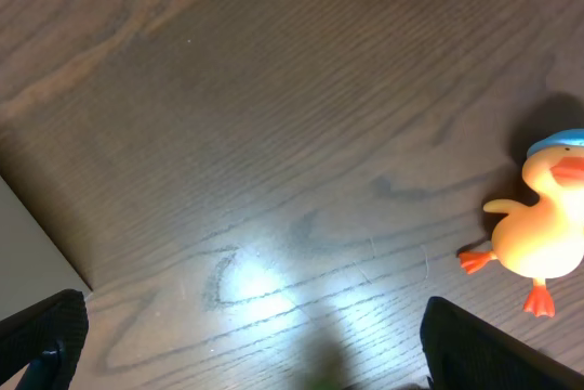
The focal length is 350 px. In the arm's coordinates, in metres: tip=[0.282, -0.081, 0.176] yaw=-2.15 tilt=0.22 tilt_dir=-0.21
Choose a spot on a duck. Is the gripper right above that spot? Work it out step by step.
Duck: at (541, 242)
Spot straight below the gripper: (269, 184)
Gap right in the picture ≈ 0.182 m
Gap up in the picture ≈ -0.026 m
Picture right, in the arm's axes = (cos(yaw), sin(yaw)) = (cos(-2.15), sin(-2.15)) = (-0.547, -0.837)
Picture up, in the arm's axes = (-sin(yaw), cos(yaw)) = (0.837, -0.547)
Move = gap right * picture right + gap up * picture up = 0.182 * (-0.547, -0.837) + (-0.026) * (0.837, -0.547) = (-0.121, -0.138) m
New position = tip + move = (0.282, -0.081) + (-0.121, -0.138) = (0.161, -0.219) m
Length of the move = sqrt((-0.121)^2 + (-0.138)^2) = 0.184 m
Lined up (within 0.02 m)? 0.184 >= 0.02, so no
